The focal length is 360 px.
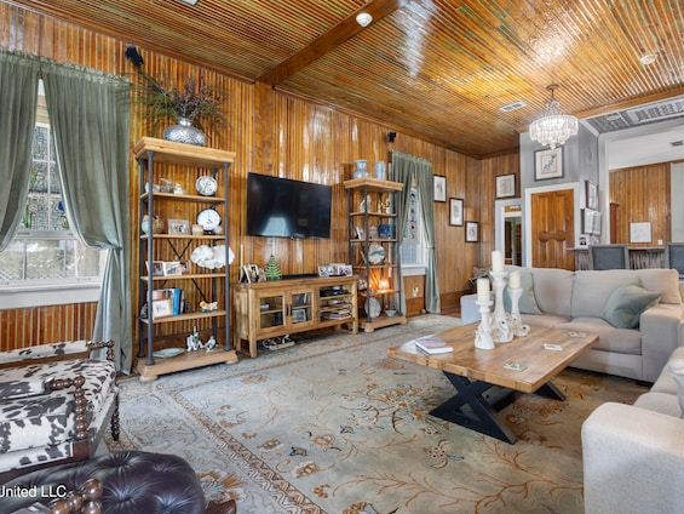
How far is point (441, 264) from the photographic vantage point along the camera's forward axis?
22.3 feet

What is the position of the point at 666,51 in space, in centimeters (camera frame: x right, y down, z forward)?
(340, -215, 370)

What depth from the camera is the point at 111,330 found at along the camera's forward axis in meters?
3.14

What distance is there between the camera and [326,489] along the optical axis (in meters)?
1.61

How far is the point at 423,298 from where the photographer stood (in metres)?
6.34

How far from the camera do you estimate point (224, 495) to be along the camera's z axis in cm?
158

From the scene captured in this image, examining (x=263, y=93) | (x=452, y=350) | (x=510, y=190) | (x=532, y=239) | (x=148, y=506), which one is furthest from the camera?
(x=510, y=190)

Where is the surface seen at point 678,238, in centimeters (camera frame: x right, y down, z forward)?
(769, -43, 807)

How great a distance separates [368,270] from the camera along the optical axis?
4.96m

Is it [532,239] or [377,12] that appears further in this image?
[532,239]

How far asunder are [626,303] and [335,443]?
2.60 meters

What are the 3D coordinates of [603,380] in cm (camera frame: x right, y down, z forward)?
(212, 99, 287)

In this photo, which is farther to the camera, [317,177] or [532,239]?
[532,239]

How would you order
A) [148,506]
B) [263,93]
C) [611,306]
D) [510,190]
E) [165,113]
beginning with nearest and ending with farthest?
[148,506] < [611,306] < [165,113] < [263,93] < [510,190]

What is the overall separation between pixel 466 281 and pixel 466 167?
235 cm

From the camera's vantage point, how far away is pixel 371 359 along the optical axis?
3.57 metres

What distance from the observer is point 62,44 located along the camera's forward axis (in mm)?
3116

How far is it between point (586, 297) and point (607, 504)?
2863 millimetres

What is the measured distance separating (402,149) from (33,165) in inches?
190

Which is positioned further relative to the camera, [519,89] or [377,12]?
[519,89]

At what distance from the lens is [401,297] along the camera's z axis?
18.2 feet

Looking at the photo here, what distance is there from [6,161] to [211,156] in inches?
58.6

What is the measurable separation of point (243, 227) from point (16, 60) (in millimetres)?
2300
